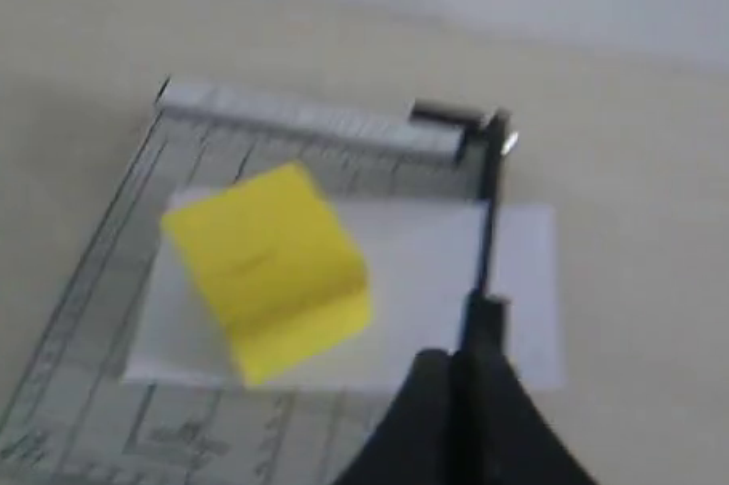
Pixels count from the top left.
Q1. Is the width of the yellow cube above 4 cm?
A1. Yes

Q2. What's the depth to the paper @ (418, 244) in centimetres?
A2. ~38.7 cm

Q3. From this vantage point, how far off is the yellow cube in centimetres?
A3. ~30.8 cm

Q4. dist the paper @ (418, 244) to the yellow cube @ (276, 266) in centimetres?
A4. ~9.5 cm

